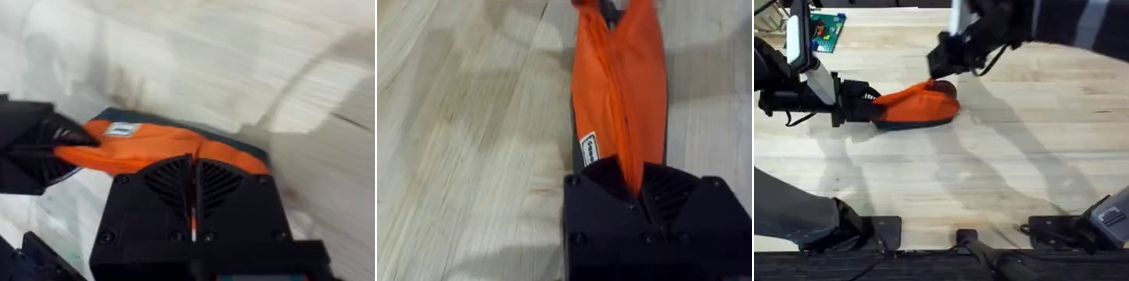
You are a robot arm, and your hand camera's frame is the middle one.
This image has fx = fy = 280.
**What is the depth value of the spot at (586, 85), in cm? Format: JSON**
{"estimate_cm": 21.1}

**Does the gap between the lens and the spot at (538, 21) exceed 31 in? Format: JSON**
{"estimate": false}

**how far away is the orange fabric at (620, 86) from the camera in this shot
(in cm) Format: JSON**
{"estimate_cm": 19.5}

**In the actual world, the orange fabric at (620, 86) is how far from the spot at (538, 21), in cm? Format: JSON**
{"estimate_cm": 20.1}

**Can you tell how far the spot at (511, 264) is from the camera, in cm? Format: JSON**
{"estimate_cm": 24.0}

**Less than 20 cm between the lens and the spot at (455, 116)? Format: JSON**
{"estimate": false}

